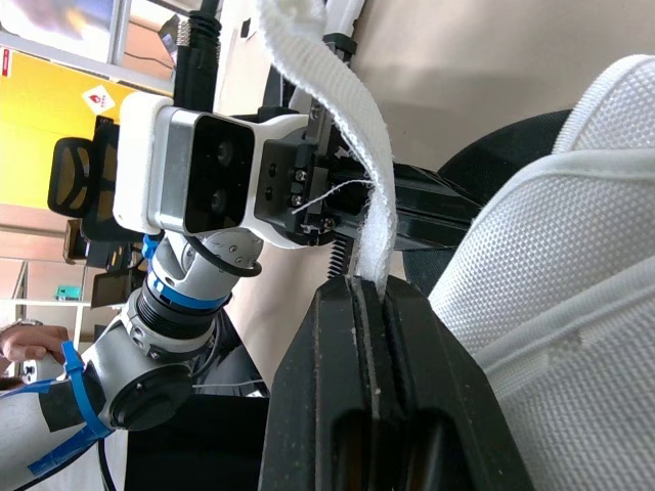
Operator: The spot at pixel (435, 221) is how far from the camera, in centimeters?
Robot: Approximately 12.4 centimeters
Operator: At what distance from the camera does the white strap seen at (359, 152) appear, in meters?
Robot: Approximately 0.076 meters
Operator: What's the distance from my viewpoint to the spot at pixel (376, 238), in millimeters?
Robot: Approximately 91 millimeters
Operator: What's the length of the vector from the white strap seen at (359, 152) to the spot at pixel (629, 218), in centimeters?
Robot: Approximately 5.6 centimeters
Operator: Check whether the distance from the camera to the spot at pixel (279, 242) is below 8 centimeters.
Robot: No
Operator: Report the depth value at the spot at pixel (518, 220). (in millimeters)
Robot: Approximately 92 millimeters
